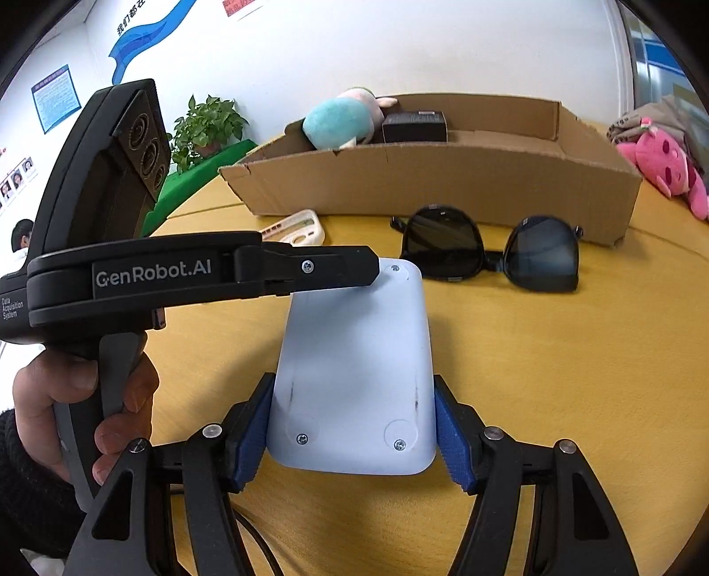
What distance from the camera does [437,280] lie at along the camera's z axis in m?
0.192

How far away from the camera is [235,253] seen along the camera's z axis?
0.239 ft

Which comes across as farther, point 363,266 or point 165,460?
point 363,266

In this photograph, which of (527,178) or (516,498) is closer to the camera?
(516,498)

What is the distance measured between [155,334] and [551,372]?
355 millimetres

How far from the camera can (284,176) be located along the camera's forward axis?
0.253m

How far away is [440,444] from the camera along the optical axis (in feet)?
0.290

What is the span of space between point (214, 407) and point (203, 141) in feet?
4.054

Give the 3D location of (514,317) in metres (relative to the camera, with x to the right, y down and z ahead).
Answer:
(0.107, 0.008, 0.154)

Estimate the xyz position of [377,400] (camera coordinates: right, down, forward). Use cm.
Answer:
(1.0, 3.5, 9.5)

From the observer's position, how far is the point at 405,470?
0.083 m

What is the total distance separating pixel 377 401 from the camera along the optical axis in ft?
0.312

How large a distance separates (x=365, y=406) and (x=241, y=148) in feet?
4.725

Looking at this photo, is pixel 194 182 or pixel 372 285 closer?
pixel 372 285

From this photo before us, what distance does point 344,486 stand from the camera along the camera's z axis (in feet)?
0.380

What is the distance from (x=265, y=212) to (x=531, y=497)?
0.376 m

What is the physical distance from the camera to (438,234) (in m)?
0.172

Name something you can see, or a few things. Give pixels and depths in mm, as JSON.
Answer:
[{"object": "white phone case", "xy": [297, 228], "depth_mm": 289}, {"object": "low cardboard box", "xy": [443, 186], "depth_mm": 202}]
